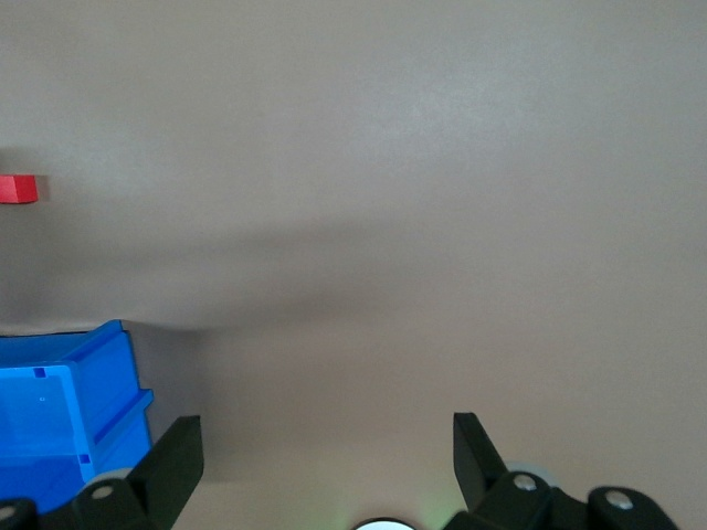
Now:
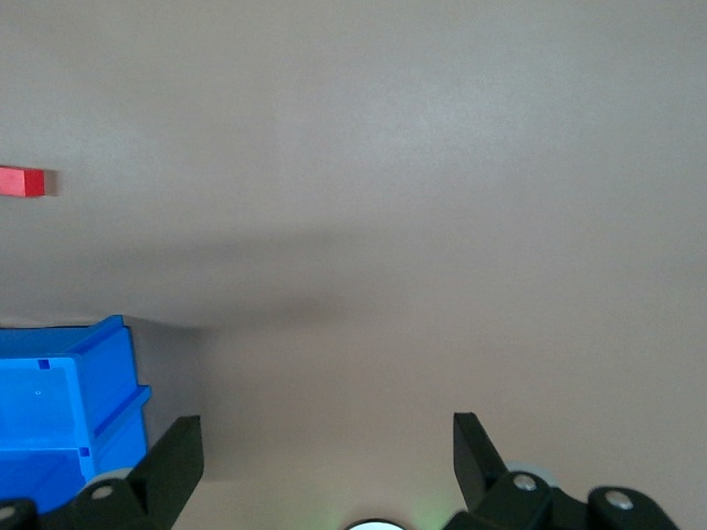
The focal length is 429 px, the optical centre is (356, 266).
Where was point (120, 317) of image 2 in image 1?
[119, 322]
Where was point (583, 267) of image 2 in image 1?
[589, 256]
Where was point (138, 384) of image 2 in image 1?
[140, 388]
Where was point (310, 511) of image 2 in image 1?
[317, 511]
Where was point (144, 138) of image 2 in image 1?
[133, 140]
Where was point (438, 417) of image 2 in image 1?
[444, 415]
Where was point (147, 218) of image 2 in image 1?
[140, 221]
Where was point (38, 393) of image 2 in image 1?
[41, 400]
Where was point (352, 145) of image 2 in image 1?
[345, 138]
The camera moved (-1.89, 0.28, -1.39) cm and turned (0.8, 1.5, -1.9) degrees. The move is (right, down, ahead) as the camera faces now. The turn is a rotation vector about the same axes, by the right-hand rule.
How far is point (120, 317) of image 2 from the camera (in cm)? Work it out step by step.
Same point in image 1: (119, 322)
Lens distortion: small
Without the rotation = (119, 322) rotated by (-0.8, -1.5, 1.9) degrees = (102, 321)
Disparity in x = 102 - 120 = -18 px
Pixels from centre = 102 - 356 = -254 px
Depth = (focal length * move right - pixels from centre * move ahead) / disparity = (429 * (-1.89) - (-254) * (-1.39)) / (-18) = (-810.81 - 353.06) / (-18) = -1163.87 / (-18) = 64.7 cm
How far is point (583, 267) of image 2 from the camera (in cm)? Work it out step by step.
Same point in image 1: (589, 256)
Lens distortion: small
Without the rotation = (589, 256) rotated by (-0.8, -1.5, 1.9) degrees = (575, 270)
Disparity in x = 575 - 583 = -8 px, too small to triangulate
Depth ≈ 59.2 cm
